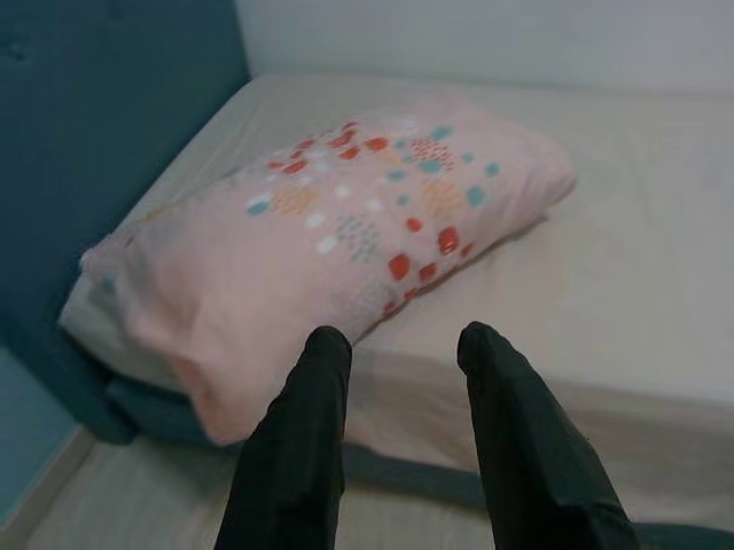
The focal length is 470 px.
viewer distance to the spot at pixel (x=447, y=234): 22.1 inches
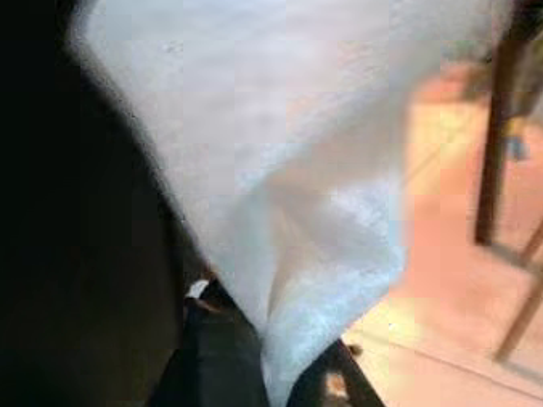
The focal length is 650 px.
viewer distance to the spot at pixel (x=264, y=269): 3.2 inches
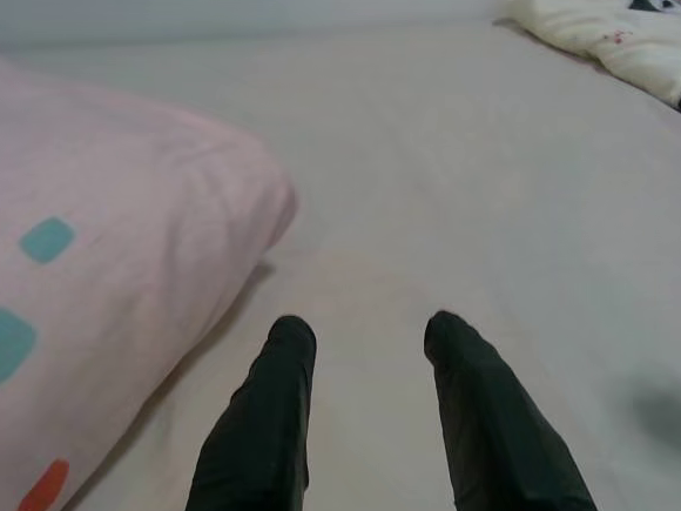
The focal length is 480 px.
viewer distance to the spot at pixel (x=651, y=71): 25.1 inches
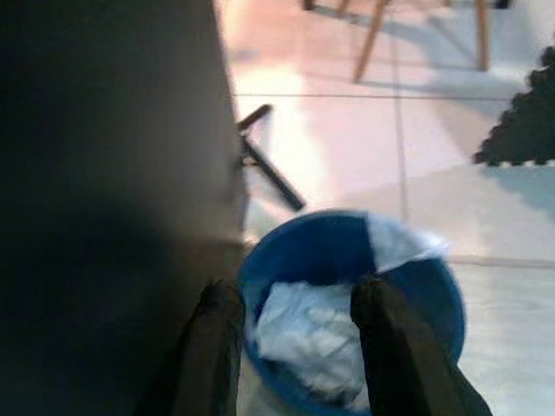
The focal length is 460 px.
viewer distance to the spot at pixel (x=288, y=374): 27.1 inches
